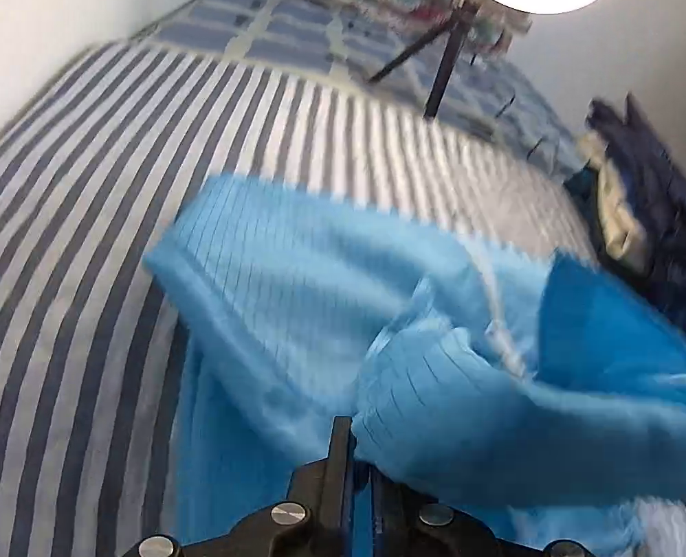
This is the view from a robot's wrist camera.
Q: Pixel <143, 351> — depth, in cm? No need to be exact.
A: About 20 centimeters
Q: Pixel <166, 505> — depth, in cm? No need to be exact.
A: About 16 centimeters
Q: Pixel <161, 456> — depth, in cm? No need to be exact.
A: About 17 centimeters
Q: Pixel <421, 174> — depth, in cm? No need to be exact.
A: About 43 centimeters
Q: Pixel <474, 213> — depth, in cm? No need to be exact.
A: About 42 centimeters
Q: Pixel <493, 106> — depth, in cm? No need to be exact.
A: About 79 centimeters
